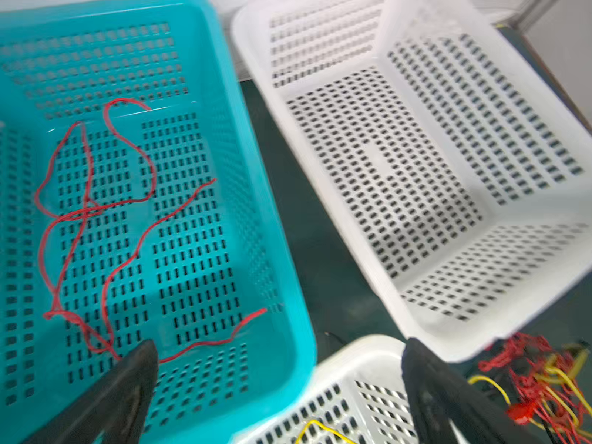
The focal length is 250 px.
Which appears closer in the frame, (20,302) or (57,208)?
(20,302)

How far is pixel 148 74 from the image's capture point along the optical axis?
273 millimetres

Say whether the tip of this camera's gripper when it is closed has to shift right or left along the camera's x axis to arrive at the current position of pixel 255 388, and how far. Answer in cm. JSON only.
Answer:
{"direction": "left", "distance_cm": 1.9}

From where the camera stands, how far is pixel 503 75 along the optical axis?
28.2cm

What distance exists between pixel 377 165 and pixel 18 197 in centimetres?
40.5

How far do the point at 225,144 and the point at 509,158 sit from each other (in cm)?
32.4

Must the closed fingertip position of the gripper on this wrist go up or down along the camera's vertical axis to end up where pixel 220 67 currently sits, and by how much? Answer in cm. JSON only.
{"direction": "up", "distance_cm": 17.8}

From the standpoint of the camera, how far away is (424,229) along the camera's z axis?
0.318m

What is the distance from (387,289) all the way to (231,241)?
0.546ft

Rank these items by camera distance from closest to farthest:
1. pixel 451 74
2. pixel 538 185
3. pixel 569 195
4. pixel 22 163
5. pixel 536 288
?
pixel 536 288 < pixel 22 163 < pixel 569 195 < pixel 538 185 < pixel 451 74

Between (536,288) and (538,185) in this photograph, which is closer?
(536,288)

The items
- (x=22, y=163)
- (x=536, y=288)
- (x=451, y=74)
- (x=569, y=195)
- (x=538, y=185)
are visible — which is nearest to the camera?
(x=536, y=288)

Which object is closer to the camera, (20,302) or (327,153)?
(20,302)

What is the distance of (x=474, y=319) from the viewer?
0.200m

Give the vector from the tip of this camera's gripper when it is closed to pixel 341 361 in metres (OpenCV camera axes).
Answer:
(0.037, 0.038, 0.075)

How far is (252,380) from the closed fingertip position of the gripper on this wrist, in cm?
9.5

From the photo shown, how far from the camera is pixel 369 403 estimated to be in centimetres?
24.1

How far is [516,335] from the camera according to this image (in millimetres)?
304

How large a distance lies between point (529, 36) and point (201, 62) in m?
0.612

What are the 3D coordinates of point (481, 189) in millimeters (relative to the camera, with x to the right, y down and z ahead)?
(238, -40, 338)

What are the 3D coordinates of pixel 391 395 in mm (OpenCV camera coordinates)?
(74, 127, 207)

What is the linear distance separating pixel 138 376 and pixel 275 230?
116mm

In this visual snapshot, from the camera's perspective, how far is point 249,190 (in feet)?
0.648

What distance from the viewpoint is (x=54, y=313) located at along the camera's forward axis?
8.96 inches

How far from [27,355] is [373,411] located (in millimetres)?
314

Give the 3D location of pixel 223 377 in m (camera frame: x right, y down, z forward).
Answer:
(-0.055, 0.108, 0.185)

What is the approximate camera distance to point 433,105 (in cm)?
35.3
